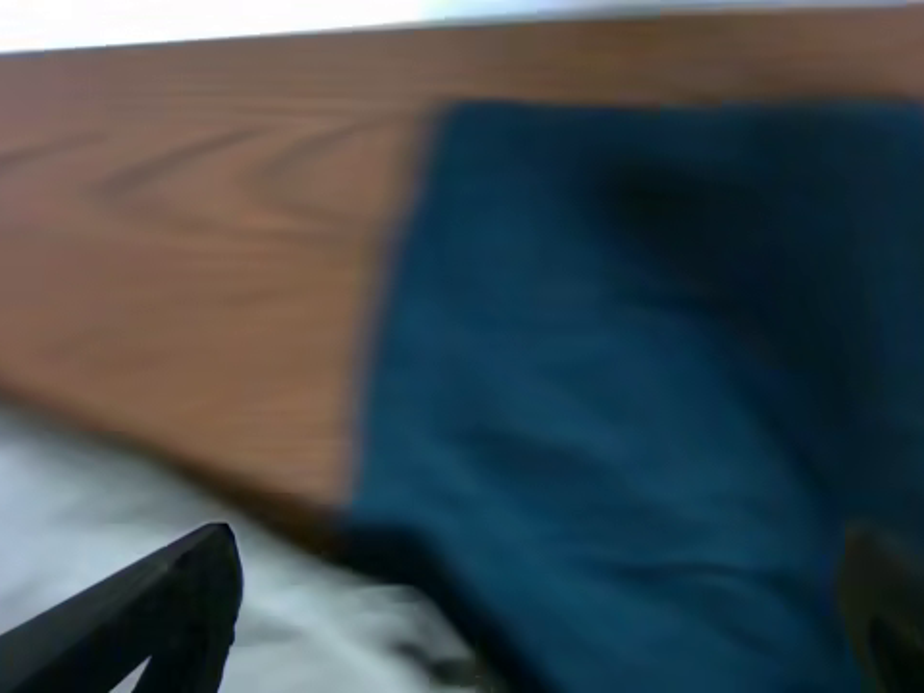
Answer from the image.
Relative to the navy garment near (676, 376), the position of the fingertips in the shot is lower.
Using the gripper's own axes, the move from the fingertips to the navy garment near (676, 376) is 3 in right, 3 in down and 9 in forward.
